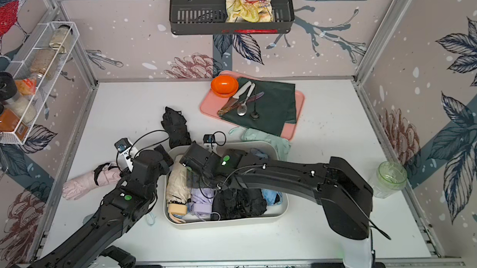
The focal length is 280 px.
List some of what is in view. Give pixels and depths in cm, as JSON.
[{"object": "silver spoon", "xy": [242, 109], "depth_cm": 112.1}, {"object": "pink plastic tray", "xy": [237, 76], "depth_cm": 122.9}, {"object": "dark green cloth napkin", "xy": [266, 106], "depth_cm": 111.9}, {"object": "orange plastic bowl", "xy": [223, 86], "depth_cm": 116.6}, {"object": "dark small spoon", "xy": [255, 116], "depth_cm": 108.0}, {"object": "gold handled knife", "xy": [232, 101], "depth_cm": 115.6}]
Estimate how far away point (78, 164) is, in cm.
97.4
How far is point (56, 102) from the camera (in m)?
1.01
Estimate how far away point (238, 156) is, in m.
0.62
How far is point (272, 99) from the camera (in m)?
1.15
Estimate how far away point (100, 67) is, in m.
1.23
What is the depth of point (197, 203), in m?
0.80
